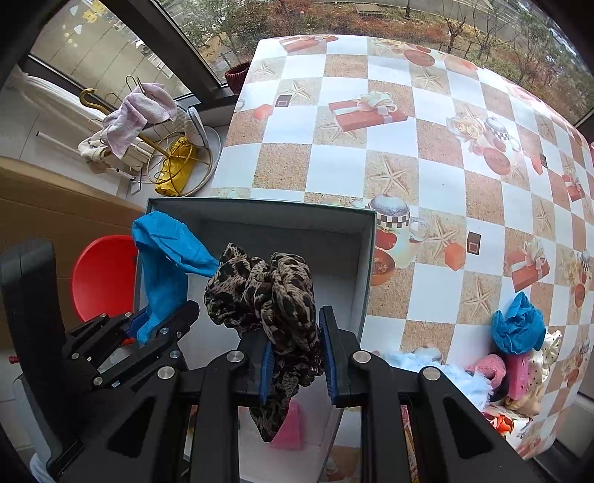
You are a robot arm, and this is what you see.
Query: Does the camera see the point at x=319, y=166 at a greater distance than the point at x=198, y=79?
1) Yes 2) No
Result: 2
Query: Quick sanity check: the point at x=420, y=257 more than 120 mm out from the camera?
1) Yes 2) No
Result: 1
Query: What's the camera depth reading for the point at x=338, y=306?
1) 88 mm 2) 145 mm 3) 54 mm 4) 239 mm
Result: 4
Query: Estimate the true distance between the point at x=198, y=79 and the point at x=319, y=166.
1) 6678 mm 2) 3271 mm 3) 1602 mm 4) 785 mm
Result: 4
Query: Find the distance between the point at x=453, y=278 and the point at x=307, y=246.
1) 116 mm 2) 173 mm 3) 260 mm
Result: 2
Query: Has the point at x=473, y=246 got more than 420 mm of space between it and the camera?
1) Yes 2) No
Result: 2
Query: Can you tell how far the point at x=453, y=278 is from the camera?
1) 217 mm 2) 406 mm
Result: 1
